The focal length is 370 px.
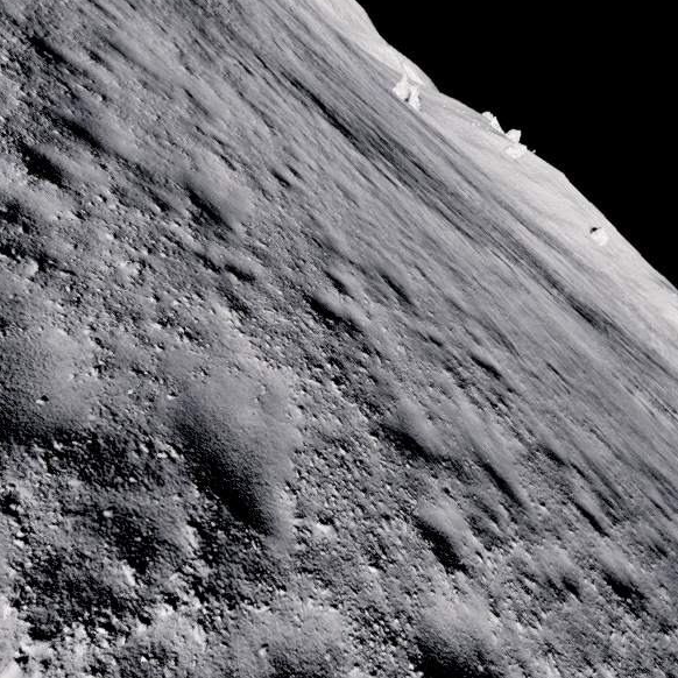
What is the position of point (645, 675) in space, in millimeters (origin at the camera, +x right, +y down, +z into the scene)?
(3661, 4014, 4515)

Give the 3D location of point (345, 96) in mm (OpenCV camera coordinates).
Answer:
(421, -17187, 26441)

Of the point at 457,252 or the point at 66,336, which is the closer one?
the point at 66,336

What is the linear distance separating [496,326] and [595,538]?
230 inches

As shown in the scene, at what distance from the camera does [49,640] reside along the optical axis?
1840mm

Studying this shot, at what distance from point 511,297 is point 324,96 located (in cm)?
1494

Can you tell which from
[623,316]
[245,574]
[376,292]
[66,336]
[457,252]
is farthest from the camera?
[623,316]

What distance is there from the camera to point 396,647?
2.90m

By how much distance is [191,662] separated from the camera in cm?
212

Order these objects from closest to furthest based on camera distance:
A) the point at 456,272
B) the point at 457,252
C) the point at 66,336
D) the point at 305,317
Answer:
1. the point at 66,336
2. the point at 305,317
3. the point at 456,272
4. the point at 457,252

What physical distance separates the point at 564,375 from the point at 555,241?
50365mm

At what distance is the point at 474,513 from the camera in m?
4.57

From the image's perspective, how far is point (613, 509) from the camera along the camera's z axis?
281 inches

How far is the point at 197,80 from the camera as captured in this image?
9.02 metres

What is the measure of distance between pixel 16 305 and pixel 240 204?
3.98 metres

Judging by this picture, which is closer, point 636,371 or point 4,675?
point 4,675

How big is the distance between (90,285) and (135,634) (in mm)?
2734

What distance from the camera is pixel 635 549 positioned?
659 cm

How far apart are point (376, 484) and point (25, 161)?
4992 millimetres

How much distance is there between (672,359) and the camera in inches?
1770

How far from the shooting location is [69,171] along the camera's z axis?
13.6 feet

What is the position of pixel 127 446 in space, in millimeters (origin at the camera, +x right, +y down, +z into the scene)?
(-1527, 777, 2655)

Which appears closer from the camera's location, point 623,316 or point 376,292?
point 376,292
